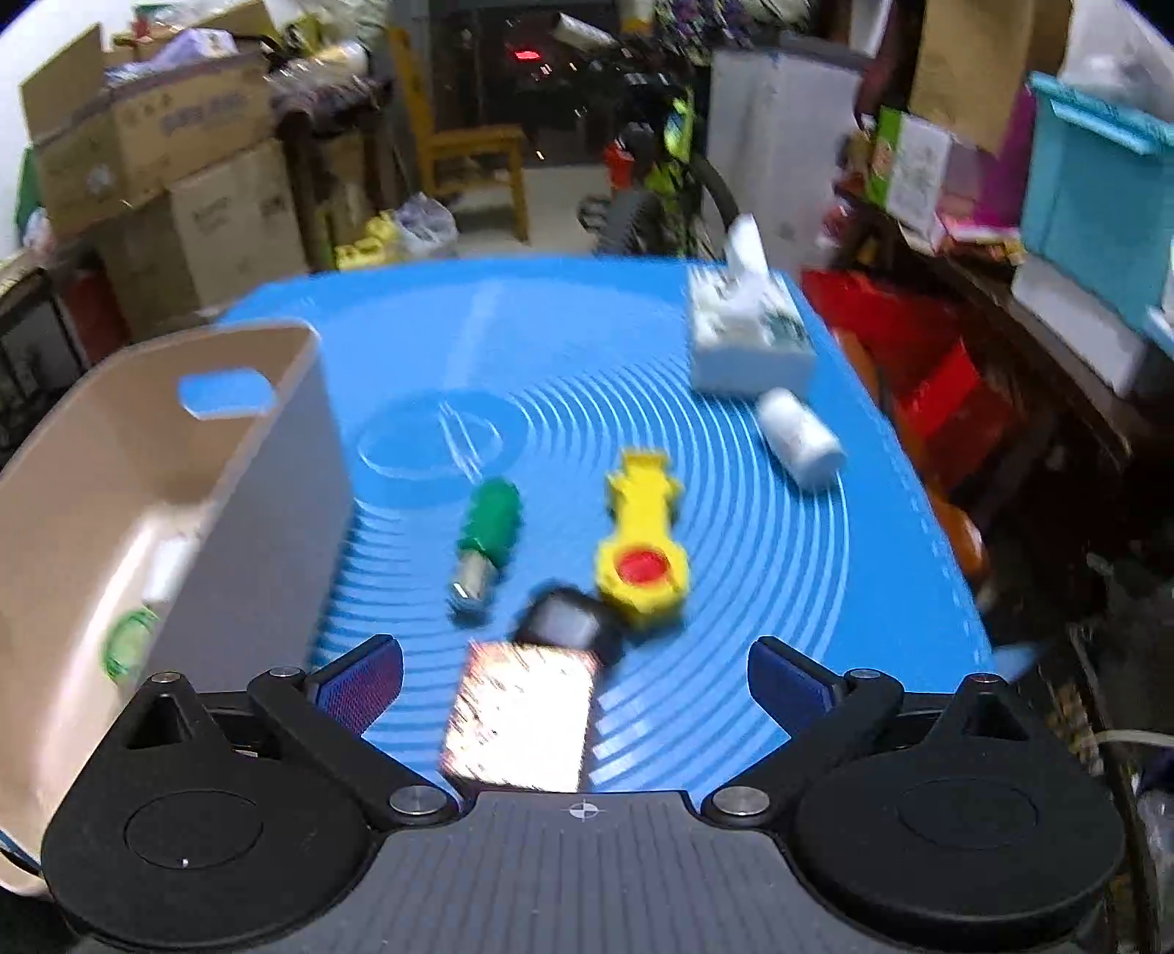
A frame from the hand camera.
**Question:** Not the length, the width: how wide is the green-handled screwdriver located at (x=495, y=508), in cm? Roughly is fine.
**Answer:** It's about 3 cm across.

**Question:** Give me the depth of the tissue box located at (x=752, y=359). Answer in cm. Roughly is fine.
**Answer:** 37 cm, roughly.

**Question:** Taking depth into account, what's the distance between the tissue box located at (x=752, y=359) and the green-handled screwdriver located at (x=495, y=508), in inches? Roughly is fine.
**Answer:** Around 8 in.

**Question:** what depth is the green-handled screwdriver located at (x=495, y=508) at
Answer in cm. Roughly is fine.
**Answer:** I'd estimate 29 cm.

